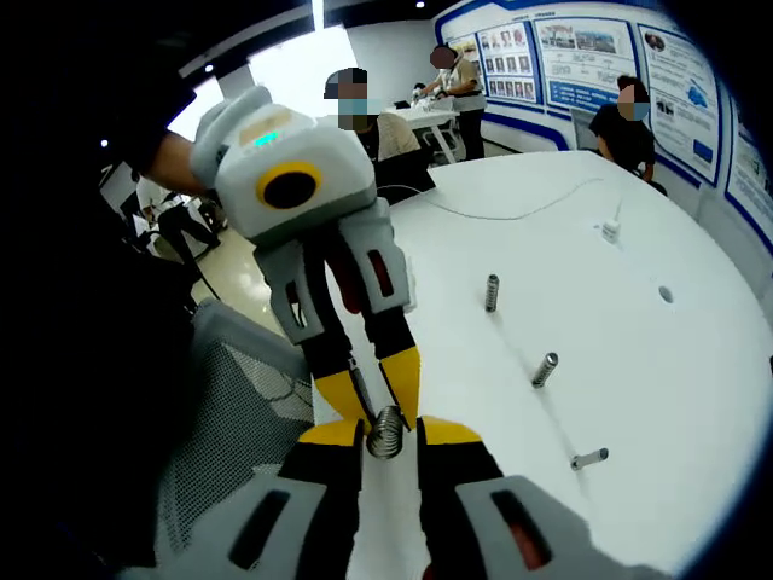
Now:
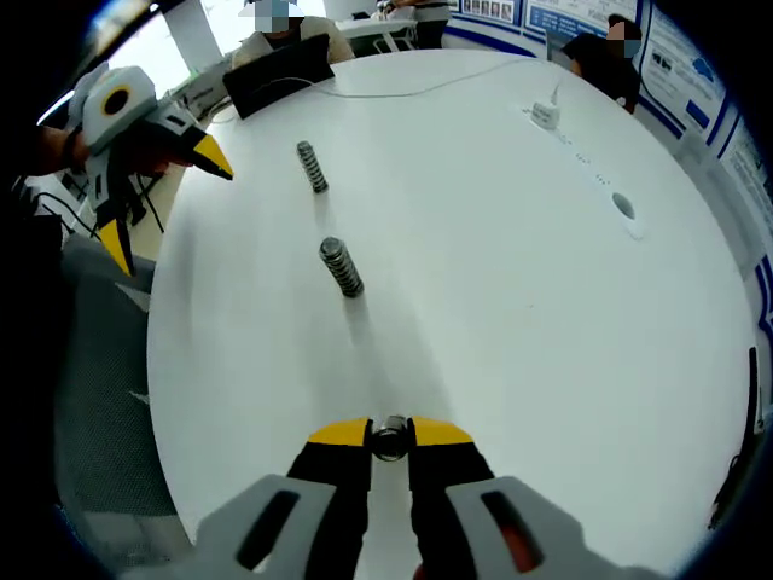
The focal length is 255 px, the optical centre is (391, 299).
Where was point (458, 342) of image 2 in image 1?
[595, 403]
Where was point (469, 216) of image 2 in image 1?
[587, 327]
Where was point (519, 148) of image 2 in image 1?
[600, 266]
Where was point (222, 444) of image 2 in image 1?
hidden
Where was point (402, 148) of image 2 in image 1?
[533, 274]
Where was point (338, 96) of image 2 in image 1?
[449, 210]
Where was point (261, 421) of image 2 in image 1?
hidden
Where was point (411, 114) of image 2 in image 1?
[525, 240]
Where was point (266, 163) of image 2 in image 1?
[422, 276]
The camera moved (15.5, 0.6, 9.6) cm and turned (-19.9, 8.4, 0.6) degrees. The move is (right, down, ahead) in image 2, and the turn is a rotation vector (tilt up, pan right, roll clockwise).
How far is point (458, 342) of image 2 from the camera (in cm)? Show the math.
Match in image 1: (595, 403)
Lens distortion: too large to triangulate
Depth ≈ 16.5 cm
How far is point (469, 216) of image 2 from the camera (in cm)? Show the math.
Match in image 1: (587, 327)
Lens distortion: too large to triangulate
Depth ≈ 20.3 cm
